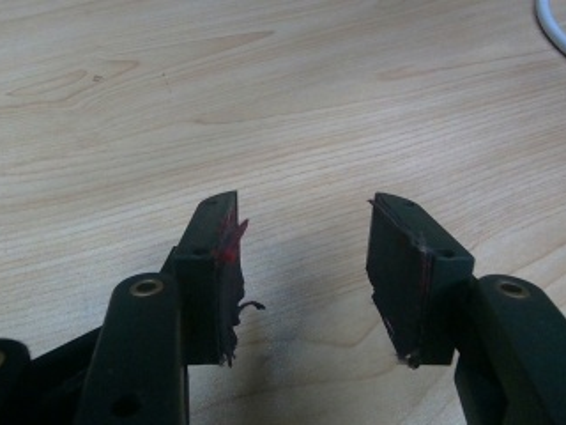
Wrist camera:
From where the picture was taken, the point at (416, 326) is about 80 millimetres away.
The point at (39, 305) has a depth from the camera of 121 millimetres.
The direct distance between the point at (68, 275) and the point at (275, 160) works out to 87 millimetres.
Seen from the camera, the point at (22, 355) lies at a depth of 55 millimetres.
